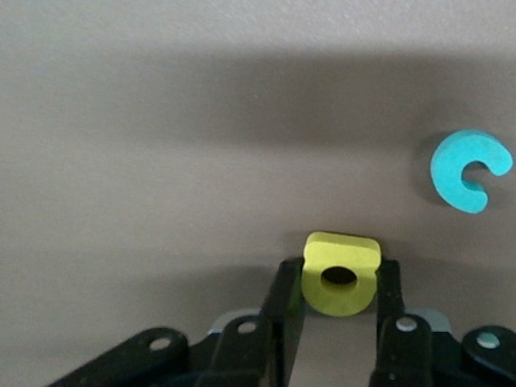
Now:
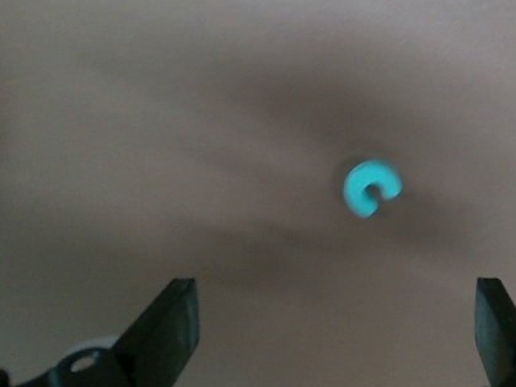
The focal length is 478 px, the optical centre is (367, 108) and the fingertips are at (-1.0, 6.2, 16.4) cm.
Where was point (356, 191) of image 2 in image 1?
[452, 178]
